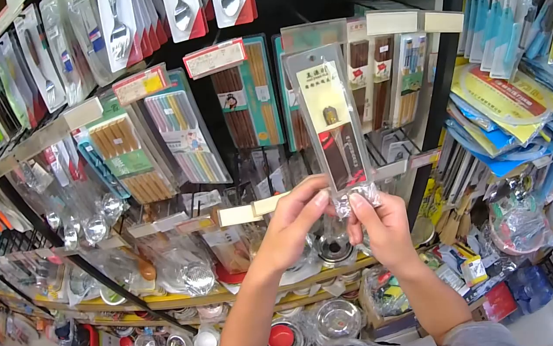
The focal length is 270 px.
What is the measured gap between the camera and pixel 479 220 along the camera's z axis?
3.276 ft

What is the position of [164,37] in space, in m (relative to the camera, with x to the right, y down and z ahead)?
(-0.203, -0.224, 0.391)

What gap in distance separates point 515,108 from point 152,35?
710 mm

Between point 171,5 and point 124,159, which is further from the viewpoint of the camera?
point 124,159

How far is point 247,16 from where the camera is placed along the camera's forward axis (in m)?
0.362

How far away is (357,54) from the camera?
464 millimetres

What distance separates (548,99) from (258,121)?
731 mm

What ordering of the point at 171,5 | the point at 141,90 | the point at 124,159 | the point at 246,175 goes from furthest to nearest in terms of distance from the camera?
1. the point at 246,175
2. the point at 124,159
3. the point at 141,90
4. the point at 171,5

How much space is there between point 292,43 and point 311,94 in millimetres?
264

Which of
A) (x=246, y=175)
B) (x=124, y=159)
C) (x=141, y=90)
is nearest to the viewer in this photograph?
(x=141, y=90)

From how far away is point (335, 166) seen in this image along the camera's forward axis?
0.975 feet

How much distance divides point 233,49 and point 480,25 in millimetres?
550

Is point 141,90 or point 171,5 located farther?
point 141,90

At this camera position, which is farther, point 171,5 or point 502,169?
point 502,169

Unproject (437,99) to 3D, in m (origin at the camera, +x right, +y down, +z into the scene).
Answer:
(0.351, -0.164, 0.500)

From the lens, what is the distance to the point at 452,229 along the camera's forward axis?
892 mm

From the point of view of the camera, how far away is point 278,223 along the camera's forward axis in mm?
314

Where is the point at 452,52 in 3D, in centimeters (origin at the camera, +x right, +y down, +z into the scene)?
(34.1, -24.1, 40.9)

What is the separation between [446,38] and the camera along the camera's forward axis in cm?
40.0

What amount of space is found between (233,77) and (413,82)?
401mm

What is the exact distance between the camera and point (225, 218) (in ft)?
1.916

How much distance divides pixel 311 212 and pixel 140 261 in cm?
89.5

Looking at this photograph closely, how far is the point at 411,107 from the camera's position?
0.590 m
